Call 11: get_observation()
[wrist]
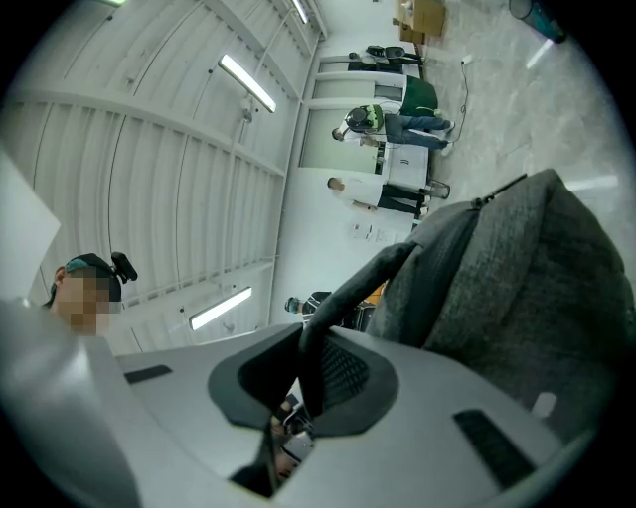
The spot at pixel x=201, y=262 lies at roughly one hundred seventy-one centimetres from the camera.
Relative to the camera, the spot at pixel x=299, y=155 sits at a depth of two hundred seventy-two centimetres.
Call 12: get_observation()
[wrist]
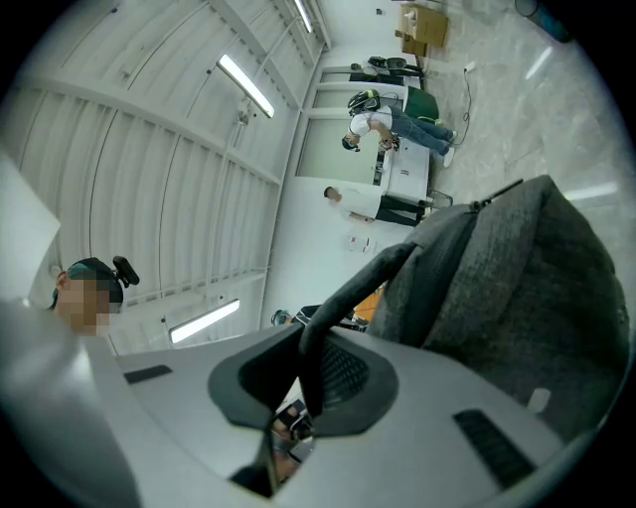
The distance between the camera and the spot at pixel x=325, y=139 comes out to two hundred fifty-eight centimetres.
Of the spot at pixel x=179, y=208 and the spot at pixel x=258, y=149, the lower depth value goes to the spot at pixel x=179, y=208.
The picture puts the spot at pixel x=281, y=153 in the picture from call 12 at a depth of two hundred fifty-nine centimetres.
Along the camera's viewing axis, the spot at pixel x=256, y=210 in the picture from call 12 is two hundred fifty centimetres out.
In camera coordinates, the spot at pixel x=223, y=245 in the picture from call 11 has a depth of one hundred eighty-seven centimetres.
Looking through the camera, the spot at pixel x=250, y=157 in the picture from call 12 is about one hundred ninety-eight centimetres away.
